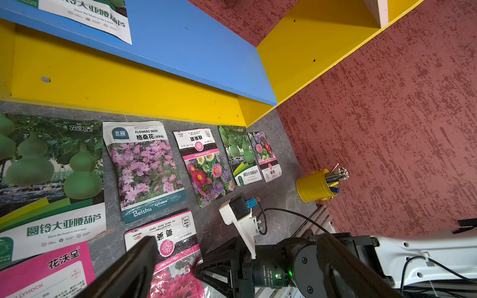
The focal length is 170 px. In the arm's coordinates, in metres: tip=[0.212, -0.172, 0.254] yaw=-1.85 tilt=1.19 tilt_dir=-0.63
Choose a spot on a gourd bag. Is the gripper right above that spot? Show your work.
Gourd bag: at (49, 165)
Going straight down, the gripper lands at: (128, 258)
Gap right in the image ≈ -0.131 m
Gap up in the image ≈ 0.097 m
Image right, in the arm's axes = (cos(yaw), sin(yaw)) = (cos(-1.85), sin(-1.85)) = (-0.276, -0.961)
Image up, in the arm's axes = (-sin(yaw), cos(yaw)) = (0.961, -0.276)
Move = gap right × image right + gap up × image up = -0.131 × (-0.276, -0.961) + 0.097 × (0.961, -0.276) = (0.129, 0.099) m
Goal = tip + move = (0.212, -0.172) + (0.129, 0.099) = (0.341, -0.073) m
Distance to move = √(0.129² + 0.099²) = 0.163 m
Lined up (within 0.02 m)? 0.163 ≥ 0.02, so no
